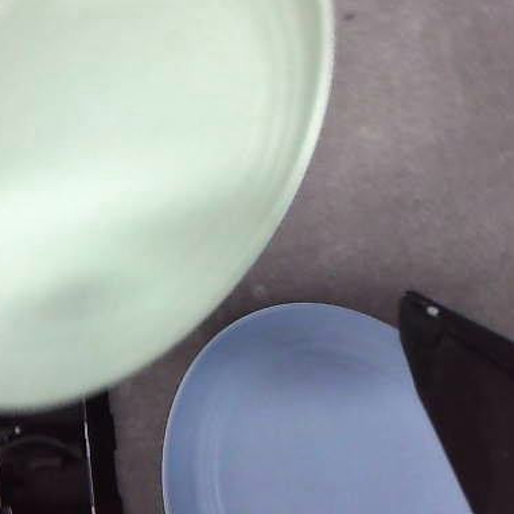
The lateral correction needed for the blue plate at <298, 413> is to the right.
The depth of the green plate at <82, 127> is 246 mm.
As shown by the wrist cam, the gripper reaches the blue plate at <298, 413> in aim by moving down.
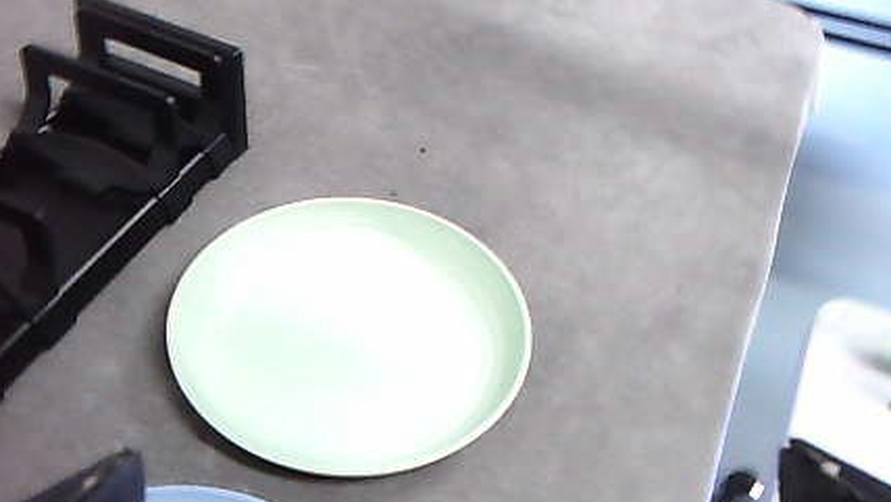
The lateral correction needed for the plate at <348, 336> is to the left.
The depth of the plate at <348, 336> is 545 mm.
